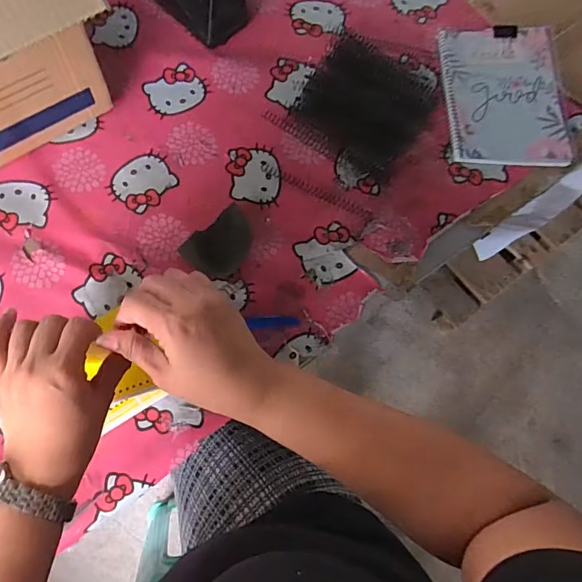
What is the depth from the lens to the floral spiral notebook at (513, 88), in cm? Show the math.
Opposite edges: (505, 26), (505, 165)
Physical size across the line of sight ≈ 19.4 cm
Size in pixels = 165 - 26 = 139 px
Focal length ≈ 440 px
Depth = focal length · physical size / size in pixels = 440 · 19.4 / 139 = 61.4 cm
